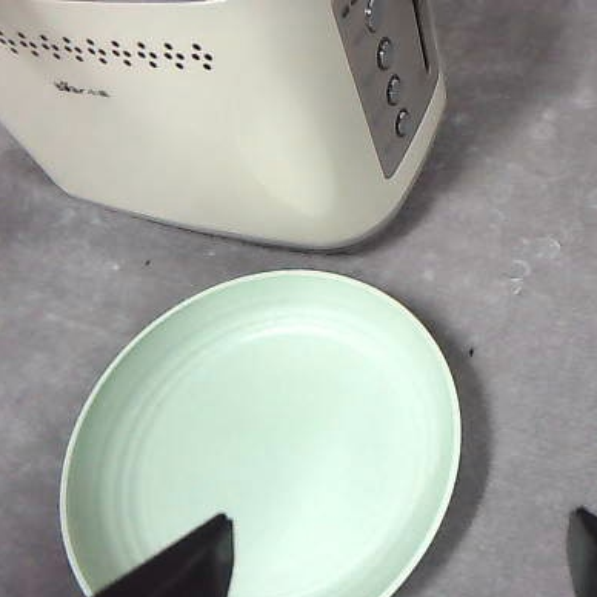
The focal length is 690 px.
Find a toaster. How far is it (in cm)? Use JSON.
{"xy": [270, 122], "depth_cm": 31.0}
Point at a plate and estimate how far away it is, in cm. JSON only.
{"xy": [286, 403], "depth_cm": 36.7}
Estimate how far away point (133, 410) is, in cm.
36.9
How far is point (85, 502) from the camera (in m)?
0.34
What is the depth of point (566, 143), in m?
0.42
